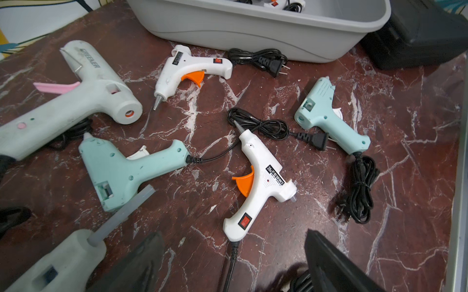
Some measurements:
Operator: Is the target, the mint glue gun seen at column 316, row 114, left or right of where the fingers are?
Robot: right
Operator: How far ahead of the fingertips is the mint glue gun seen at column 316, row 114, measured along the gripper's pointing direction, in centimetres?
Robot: 18.9 centimetres
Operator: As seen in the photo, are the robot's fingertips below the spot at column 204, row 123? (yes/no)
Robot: yes
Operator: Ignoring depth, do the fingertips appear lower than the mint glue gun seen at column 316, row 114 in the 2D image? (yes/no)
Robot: yes
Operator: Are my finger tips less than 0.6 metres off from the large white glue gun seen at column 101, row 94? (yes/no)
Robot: yes
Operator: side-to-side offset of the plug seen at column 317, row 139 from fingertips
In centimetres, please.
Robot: 13.0 centimetres to the right
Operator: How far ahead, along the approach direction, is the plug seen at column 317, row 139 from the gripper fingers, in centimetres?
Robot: 16.8 centimetres
